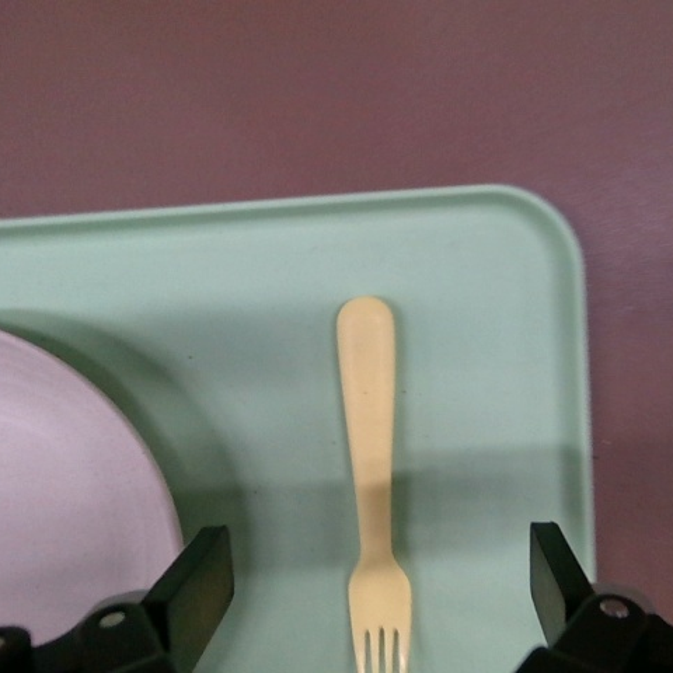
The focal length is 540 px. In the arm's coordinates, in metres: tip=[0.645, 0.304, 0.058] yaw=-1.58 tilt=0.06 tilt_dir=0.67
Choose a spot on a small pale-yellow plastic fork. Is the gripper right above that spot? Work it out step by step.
Small pale-yellow plastic fork: pixel (365, 328)
Spot straight below the gripper: (393, 481)
Error right in the image ≈ -0.010 m
Error up in the image ≈ 0.061 m
Image right, in the arm's axes = (cos(yaw), sin(yaw)) = (cos(-1.58), sin(-1.58)) = (-0.009, -1.000)
Image up, in the arm's axes = (-sin(yaw), cos(yaw)) = (1.000, -0.009)
Move = error right × image right + error up × image up = -0.010 × (-0.009, -1.000) + 0.061 × (1.000, -0.009) = (0.061, 0.009) m
Target = tip + move = (0.645, 0.304) + (0.061, 0.009) = (0.706, 0.313) m
Length of the move = √(0.061² + 0.009²) = 0.062 m
Lined up (within 0.02 m)? 0.062 ≥ 0.02, so no
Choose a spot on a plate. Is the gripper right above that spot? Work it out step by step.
Plate: pixel (72, 526)
Spot straight below the gripper: (393, 481)
Error right in the image ≈ -0.133 m
Error up in the image ≈ -0.019 m
Image right, in the arm's axes = (cos(yaw), sin(yaw)) = (cos(-1.58), sin(-1.58)) = (-0.009, -1.000)
Image up, in the arm's axes = (-sin(yaw), cos(yaw)) = (1.000, -0.009)
Move = error right × image right + error up × image up = -0.133 × (-0.009, -1.000) + (-0.019) × (1.000, -0.009) = (-0.018, 0.133) m
Target = tip + move = (0.645, 0.304) + (-0.018, 0.133) = (0.627, 0.437) m
Length of the move = √((-0.018)² + 0.133²) = 0.134 m
Lined up (within 0.02 m)? 0.134 ≥ 0.02, so no
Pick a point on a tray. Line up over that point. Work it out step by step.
Tray: pixel (194, 311)
Spot straight below the gripper: (393, 481)
Error right in the image ≈ -0.079 m
Error up in the image ≈ 0.068 m
Image right, in the arm's axes = (cos(yaw), sin(yaw)) = (cos(-1.58), sin(-1.58)) = (-0.009, -1.000)
Image up, in the arm's axes = (-sin(yaw), cos(yaw)) = (1.000, -0.009)
Move = error right × image right + error up × image up = -0.079 × (-0.009, -1.000) + 0.068 × (1.000, -0.009) = (0.069, 0.078) m
Target = tip + move = (0.645, 0.304) + (0.069, 0.078) = (0.714, 0.382) m
Length of the move = √(0.069² + 0.078²) = 0.104 m
Lined up before the move (within 0.02 m)? 0.104 ≥ 0.02, so no
